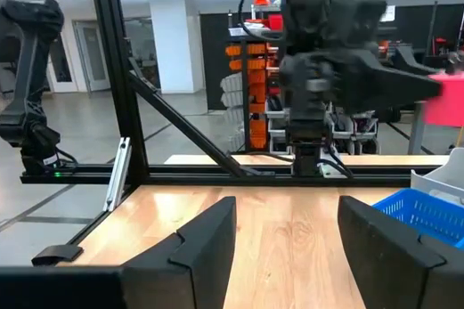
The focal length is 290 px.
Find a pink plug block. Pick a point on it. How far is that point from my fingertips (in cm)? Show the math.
Where the fingertips would meet: pixel (286, 206), depth ≈ 10.9 cm
Pink plug block: pixel (451, 109), depth ≈ 22.3 cm
Ahead = object depth − fingertip depth = 22.3 − 10.9 = 11.4 cm
Right of the fingertips ≈ 14.1 cm
Down from the fingertips ≈ -5.6 cm
Straight-line distance = √(ahead² + right² + down²) = √(11.4² + 14.1² + (-5.6)²) = 19.0 cm
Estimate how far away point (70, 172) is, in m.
0.648
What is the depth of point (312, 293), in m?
0.330
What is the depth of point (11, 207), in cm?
222.4
